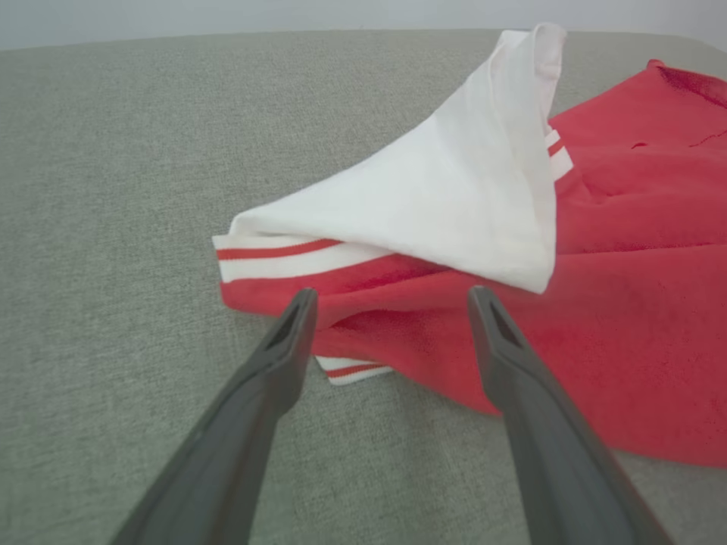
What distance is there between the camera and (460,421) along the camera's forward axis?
14.5cm

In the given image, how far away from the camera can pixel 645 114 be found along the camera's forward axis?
0.868 feet

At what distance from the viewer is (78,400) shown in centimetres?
13.8

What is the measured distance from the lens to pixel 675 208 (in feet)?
0.502

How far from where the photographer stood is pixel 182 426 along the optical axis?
0.446 ft

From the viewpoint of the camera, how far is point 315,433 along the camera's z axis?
0.138 meters

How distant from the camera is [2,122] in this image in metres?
0.221

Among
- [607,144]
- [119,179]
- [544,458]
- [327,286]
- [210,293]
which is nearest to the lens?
[544,458]

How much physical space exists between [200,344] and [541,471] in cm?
13.3

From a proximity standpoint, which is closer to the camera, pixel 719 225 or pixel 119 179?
pixel 719 225

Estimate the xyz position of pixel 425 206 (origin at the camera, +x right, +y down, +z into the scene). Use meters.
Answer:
(0.024, -0.025, 0.140)

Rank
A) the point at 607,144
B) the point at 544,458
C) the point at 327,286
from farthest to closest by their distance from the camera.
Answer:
the point at 607,144 > the point at 327,286 > the point at 544,458

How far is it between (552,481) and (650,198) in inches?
6.06

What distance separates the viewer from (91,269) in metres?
0.165

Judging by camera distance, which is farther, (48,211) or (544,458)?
(48,211)

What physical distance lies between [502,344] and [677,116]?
313 millimetres

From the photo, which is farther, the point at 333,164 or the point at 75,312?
the point at 333,164

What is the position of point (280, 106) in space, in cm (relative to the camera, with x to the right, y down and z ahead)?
(-5.2, -10.5, 24.1)

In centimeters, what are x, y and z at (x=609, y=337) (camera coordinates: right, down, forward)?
(10.0, 2.7, 14.1)

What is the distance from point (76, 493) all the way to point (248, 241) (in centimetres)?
10.4

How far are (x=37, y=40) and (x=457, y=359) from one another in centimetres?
58.3

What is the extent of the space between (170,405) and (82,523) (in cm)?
4.4

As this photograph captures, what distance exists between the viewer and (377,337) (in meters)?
0.138
